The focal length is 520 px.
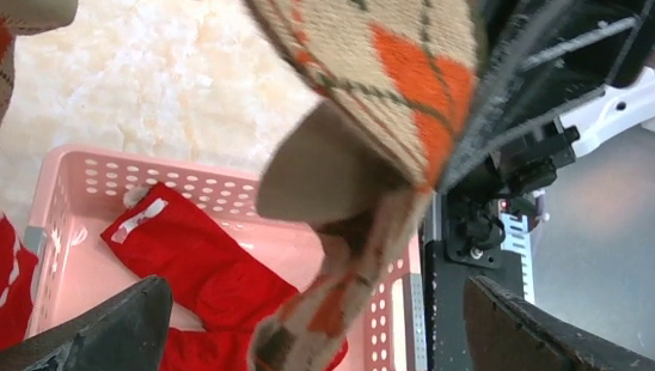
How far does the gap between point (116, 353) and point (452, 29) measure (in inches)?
3.89

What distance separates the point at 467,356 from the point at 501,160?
0.641 ft

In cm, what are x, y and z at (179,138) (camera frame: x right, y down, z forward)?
(-14.1, -4.4, 49.4)

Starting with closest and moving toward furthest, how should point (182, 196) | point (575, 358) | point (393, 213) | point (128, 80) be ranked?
point (575, 358), point (393, 213), point (182, 196), point (128, 80)

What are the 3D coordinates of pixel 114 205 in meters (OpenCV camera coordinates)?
(-0.181, 0.017, 0.433)

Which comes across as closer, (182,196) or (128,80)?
(182,196)

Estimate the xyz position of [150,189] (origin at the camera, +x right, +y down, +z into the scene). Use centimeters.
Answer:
(-14.2, 0.4, 41.1)

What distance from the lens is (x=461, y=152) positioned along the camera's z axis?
12.6 centimetres

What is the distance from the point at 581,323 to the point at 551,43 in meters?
0.535

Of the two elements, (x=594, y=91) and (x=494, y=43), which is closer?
(x=494, y=43)

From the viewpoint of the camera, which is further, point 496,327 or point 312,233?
point 312,233

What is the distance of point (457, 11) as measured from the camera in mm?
113

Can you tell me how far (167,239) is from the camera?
0.423 metres

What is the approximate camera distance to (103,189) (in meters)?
0.416

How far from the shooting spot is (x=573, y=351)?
0.090m

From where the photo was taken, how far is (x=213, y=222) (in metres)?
0.434

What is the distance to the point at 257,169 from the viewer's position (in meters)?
0.513

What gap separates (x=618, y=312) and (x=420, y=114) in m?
0.622

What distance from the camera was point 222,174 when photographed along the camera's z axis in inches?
15.87

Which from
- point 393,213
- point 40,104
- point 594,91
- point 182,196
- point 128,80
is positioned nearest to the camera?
point 393,213

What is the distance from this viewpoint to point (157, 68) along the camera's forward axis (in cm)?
51.5

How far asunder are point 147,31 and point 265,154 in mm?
173

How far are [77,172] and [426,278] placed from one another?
344 millimetres
